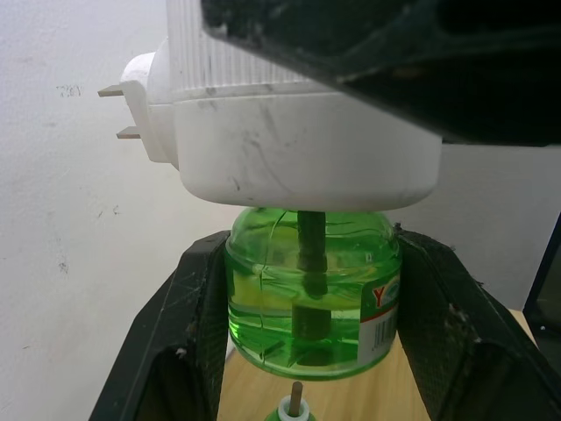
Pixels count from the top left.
Question: I need to know which is nearer the camera, pixel (59, 264) or the white label at (381, 318).
A. the white label at (381, 318) B. pixel (59, 264)
Answer: A

Question: I'd like the distance from the camera to the green liquid bottle at (311, 303).
A. 3.3 cm B. 7.1 cm
Answer: B

Question: closer one? the mosquito repellent heater at (298, 141) / pixel (44, 294)
A. pixel (44, 294) B. the mosquito repellent heater at (298, 141)
Answer: B

Question: Depth reading at pixel (119, 223)?
A. 6.9 cm B. 20.2 cm C. 11.8 cm
Answer: B

Question: Pixel (315, 185) or pixel (45, 130): which one is farther away from the camera?
A. pixel (315, 185) B. pixel (45, 130)
Answer: B

Question: ok so pixel (54, 125) and pixel (120, 256), which one is further away from the camera in this shot
A. pixel (120, 256) B. pixel (54, 125)
Answer: A

Question: Tell me how far it is between pixel (45, 130) and the white label at (381, 318).
A. 11.2 cm B. 16.7 cm C. 7.6 cm
Answer: B

